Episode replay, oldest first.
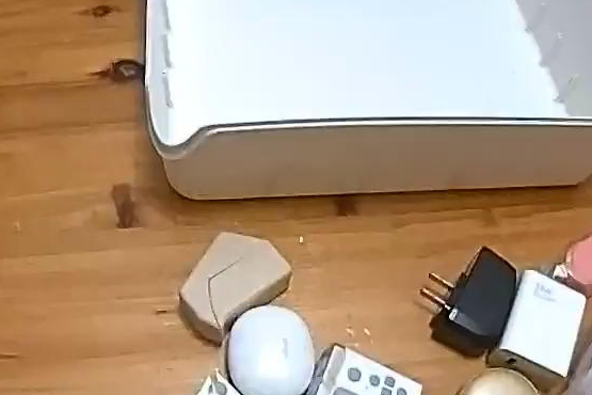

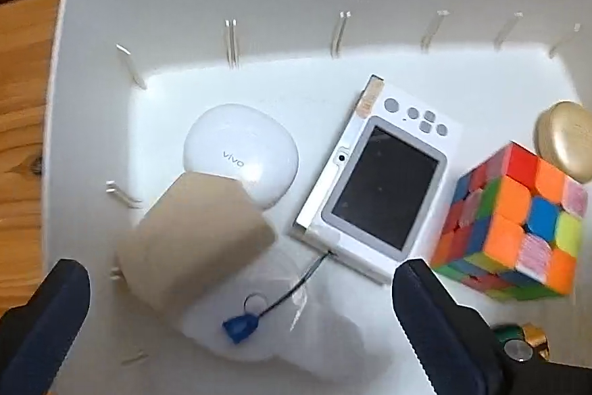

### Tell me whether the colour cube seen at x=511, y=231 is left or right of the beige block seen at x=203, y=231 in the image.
Right.

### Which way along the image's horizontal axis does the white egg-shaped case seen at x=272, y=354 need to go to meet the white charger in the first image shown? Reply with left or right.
Right.

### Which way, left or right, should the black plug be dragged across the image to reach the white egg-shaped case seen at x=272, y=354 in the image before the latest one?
Left.

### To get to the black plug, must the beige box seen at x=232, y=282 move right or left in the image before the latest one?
Right.

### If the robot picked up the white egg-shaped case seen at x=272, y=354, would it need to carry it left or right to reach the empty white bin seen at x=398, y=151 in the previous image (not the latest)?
Right.

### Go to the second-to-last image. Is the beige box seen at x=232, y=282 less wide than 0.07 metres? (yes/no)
Yes.

